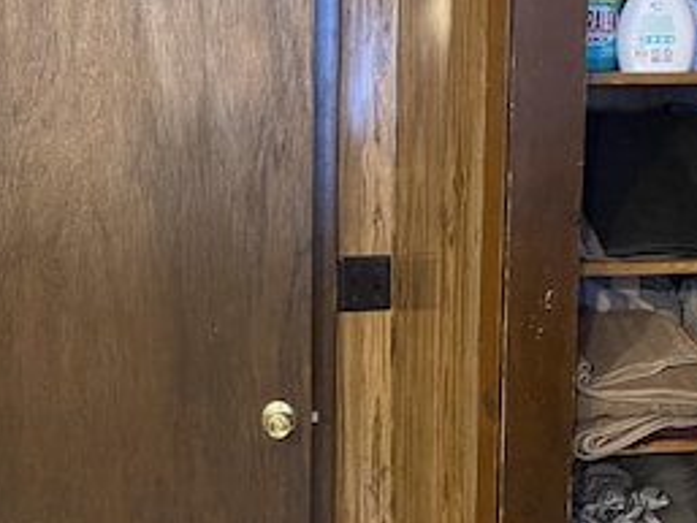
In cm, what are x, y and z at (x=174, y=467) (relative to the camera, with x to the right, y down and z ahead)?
(-31, 37, 237)

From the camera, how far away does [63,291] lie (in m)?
2.30

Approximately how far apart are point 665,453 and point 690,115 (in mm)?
598

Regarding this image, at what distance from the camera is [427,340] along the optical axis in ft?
7.57

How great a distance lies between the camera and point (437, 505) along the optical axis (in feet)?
7.47

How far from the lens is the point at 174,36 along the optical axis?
2277mm

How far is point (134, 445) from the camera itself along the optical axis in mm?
2348

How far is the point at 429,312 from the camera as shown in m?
2.29

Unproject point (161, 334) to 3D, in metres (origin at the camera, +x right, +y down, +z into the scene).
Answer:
(-0.33, 0.13, 2.33)

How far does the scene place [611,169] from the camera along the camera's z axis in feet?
7.46

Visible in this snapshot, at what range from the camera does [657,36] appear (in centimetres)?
215

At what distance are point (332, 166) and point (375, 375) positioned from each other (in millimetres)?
406

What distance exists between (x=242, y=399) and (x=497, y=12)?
0.84 m

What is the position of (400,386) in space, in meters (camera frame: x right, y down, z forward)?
(0.09, 0.23, 2.47)

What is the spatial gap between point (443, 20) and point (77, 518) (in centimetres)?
109

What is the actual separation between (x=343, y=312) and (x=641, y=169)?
1.93 ft

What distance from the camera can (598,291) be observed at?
2373mm

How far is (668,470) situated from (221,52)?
3.56 ft
